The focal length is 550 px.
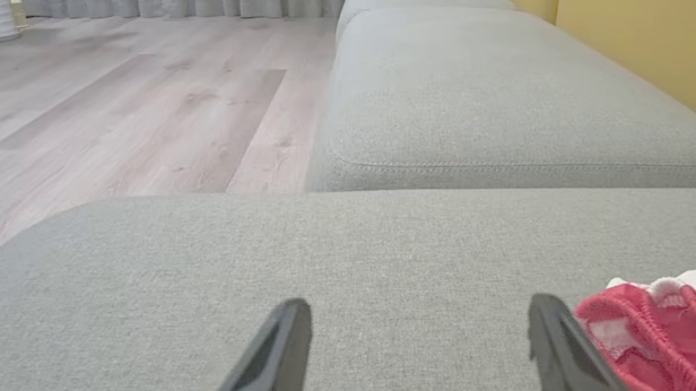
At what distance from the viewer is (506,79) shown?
80.8 cm

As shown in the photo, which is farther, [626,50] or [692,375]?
[626,50]

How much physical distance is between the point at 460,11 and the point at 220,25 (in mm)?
2400

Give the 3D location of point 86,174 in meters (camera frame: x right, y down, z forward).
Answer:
(-0.661, -0.048, 1.502)

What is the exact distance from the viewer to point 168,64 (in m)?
2.588

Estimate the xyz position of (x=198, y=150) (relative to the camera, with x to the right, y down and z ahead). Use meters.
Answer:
(-0.414, -0.120, 1.635)

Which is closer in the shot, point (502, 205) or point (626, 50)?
point (502, 205)

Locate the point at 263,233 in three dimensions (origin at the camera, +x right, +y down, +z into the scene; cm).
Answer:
(-6.1, 2.9, 41.5)

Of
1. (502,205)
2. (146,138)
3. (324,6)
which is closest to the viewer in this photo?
(502,205)

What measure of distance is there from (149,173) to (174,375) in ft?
4.229

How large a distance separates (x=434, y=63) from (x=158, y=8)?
331.9 centimetres

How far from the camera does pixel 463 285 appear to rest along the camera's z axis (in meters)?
0.328

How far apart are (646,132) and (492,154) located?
0.207 m

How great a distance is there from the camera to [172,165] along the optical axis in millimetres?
1546

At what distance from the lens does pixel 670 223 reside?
0.392 m

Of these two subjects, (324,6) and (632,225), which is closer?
(632,225)

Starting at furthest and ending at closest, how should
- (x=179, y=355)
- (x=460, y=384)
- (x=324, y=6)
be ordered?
(x=324, y=6)
(x=179, y=355)
(x=460, y=384)

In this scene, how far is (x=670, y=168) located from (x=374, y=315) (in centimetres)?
49.1

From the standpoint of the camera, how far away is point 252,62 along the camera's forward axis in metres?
2.628

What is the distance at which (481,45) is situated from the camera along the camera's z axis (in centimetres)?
103.2

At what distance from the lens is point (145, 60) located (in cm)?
267.3

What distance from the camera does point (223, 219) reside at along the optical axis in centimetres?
44.6

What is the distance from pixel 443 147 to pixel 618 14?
29.61 inches
